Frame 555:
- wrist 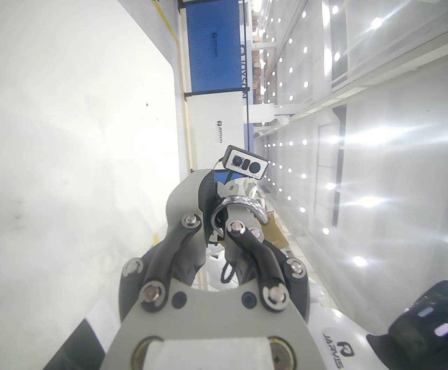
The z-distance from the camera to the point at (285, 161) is 6.8m.
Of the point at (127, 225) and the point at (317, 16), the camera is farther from the point at (317, 16).
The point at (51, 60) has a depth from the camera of 0.2m.
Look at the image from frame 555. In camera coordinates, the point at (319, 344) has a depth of 0.3m.
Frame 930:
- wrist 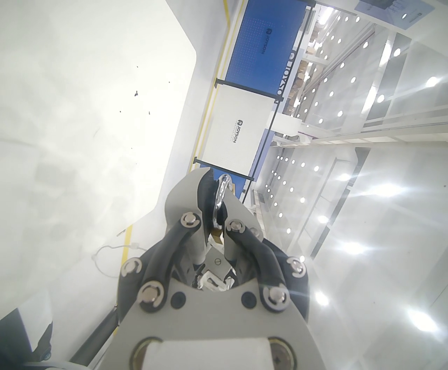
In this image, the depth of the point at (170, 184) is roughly 2.7m.
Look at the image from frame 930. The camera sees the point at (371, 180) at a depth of 4.7m.
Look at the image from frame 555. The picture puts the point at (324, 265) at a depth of 4.7m.
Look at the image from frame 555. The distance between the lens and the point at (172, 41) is 2.5m.
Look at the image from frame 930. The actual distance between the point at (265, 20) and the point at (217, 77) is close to 1.1m.
